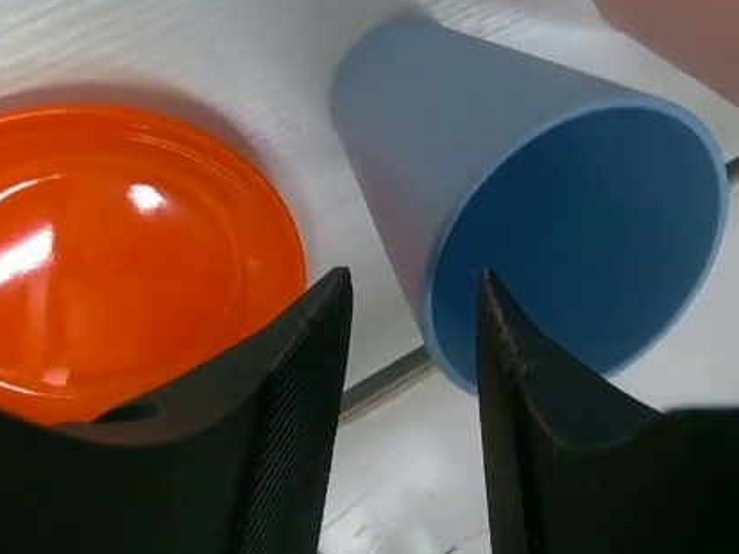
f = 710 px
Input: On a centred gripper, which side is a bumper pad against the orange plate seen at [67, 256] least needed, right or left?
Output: right
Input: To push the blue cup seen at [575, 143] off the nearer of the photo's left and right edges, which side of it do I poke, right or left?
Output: left
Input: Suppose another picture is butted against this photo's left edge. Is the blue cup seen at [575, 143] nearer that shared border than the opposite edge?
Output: no
